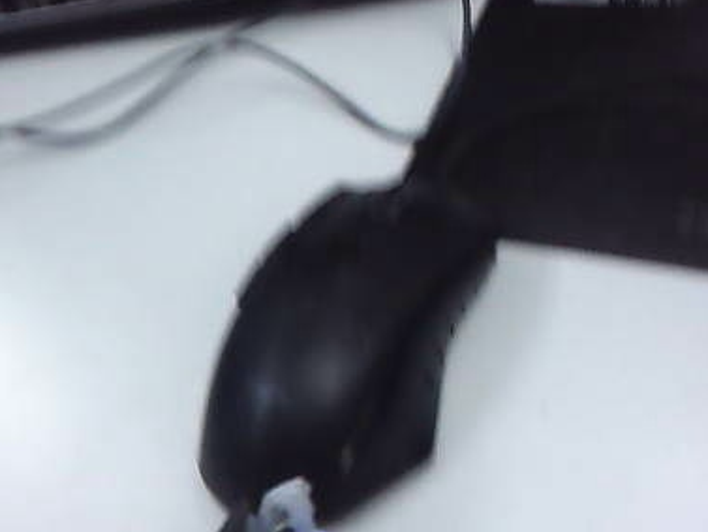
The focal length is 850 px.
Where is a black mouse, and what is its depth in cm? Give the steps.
Location: (323, 393)
Endpoints: (235, 315), (440, 381)
Span in pixels = sqrt((440 - 235)^2 + (381 - 315)^2) = 215 px
Actual span: about 5.9 cm
Depth = focal length * actual span / span in pixels = 850 * 5.9 / 215 = 23.3 cm
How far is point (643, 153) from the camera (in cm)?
30.4
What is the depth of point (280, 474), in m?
0.213
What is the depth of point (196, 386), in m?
0.260
